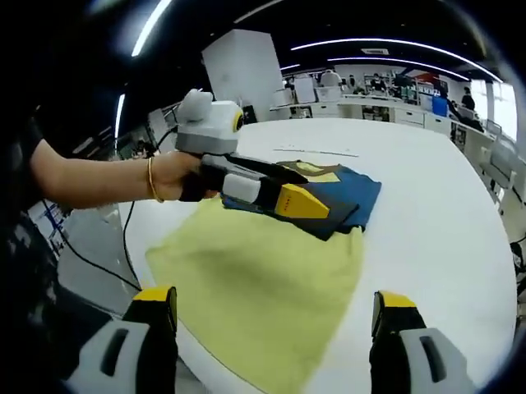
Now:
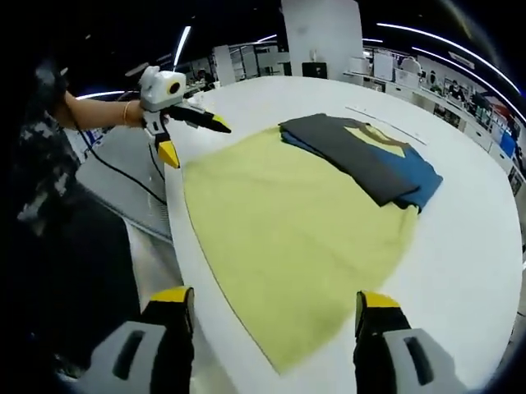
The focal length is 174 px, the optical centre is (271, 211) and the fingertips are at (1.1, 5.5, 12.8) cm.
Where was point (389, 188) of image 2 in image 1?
[329, 220]
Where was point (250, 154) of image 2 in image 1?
[200, 229]
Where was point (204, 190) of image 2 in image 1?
[171, 273]
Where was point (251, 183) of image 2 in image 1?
[208, 258]
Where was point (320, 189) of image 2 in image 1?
[267, 245]
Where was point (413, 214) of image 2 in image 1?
[358, 235]
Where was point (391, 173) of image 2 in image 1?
[329, 203]
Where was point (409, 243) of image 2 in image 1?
[361, 266]
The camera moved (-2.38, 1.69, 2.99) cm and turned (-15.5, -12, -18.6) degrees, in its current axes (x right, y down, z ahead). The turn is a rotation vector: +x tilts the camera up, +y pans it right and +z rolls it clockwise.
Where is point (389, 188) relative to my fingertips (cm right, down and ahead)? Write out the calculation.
Match in image 1: (329, 220)
Lens distortion: too large to triangulate
Depth by eye: about 20.2 cm
Right of the camera: about 16.5 cm
Down from the camera: about -3.2 cm
Offset = (right, down, depth) - fingertips = (16.5, -3.2, 20.2) - (1.1, 5.5, 12.8) = (15.4, -8.7, 7.4) cm
Would closing now pinch that exact spot? no
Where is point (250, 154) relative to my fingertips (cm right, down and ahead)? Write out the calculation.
Match in image 1: (200, 229)
Lens distortion: too large to triangulate
Depth by eye: about 31.2 cm
Right of the camera: about -4.0 cm
Down from the camera: about -10.6 cm
Offset = (right, down, depth) - fingertips = (-4.0, -10.6, 31.2) - (1.1, 5.5, 12.8) = (-5.1, -16.1, 18.4) cm
Would closing now pinch that exact spot? no
